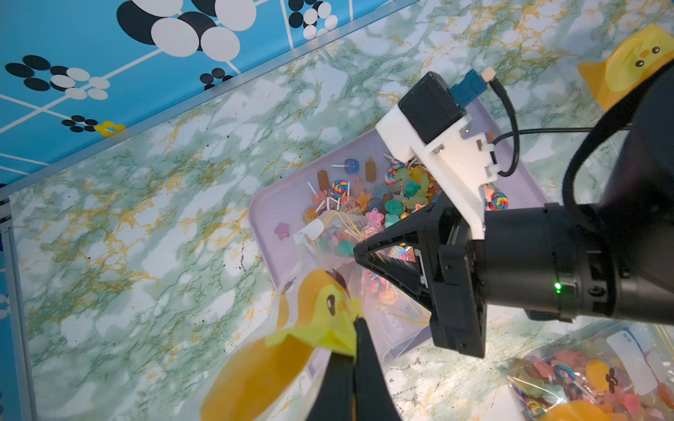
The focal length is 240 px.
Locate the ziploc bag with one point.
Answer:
(320, 302)

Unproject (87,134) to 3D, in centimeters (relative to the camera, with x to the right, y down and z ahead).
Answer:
(-43.3, -9.8, 38.9)

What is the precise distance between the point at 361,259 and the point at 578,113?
40.5cm

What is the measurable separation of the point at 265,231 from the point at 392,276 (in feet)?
0.72

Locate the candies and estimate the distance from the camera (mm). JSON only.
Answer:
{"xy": [383, 196], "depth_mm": 325}

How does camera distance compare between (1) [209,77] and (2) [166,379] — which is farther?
(1) [209,77]

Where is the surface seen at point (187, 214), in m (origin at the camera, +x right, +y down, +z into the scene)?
(-0.246, 0.023, 0.360)

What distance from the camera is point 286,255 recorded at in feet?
1.11

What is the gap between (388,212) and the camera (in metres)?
0.31

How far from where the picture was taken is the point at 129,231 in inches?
14.21

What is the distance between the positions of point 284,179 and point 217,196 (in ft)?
0.36

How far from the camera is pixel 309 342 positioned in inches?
3.32

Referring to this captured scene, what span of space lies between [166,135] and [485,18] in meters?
0.56

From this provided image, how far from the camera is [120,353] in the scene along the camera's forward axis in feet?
1.08

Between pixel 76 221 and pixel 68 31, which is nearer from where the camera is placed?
pixel 68 31

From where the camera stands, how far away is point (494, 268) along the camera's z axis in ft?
0.44

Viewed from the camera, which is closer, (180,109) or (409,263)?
(409,263)

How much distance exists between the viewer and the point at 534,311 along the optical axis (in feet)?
0.44

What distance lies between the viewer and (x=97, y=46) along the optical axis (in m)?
0.30
